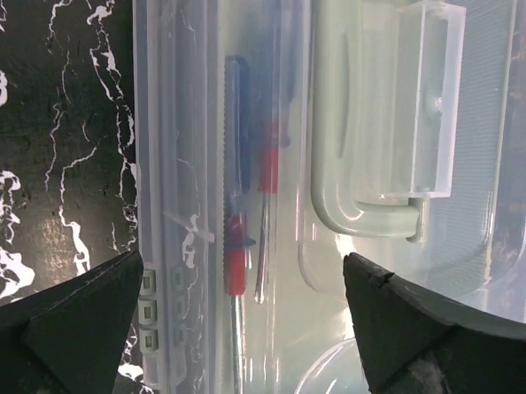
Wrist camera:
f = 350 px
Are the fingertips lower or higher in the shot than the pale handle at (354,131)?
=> lower
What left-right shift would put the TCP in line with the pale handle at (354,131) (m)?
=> 0.046 right
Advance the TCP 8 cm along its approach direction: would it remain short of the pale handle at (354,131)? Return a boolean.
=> false
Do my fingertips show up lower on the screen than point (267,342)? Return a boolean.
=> false
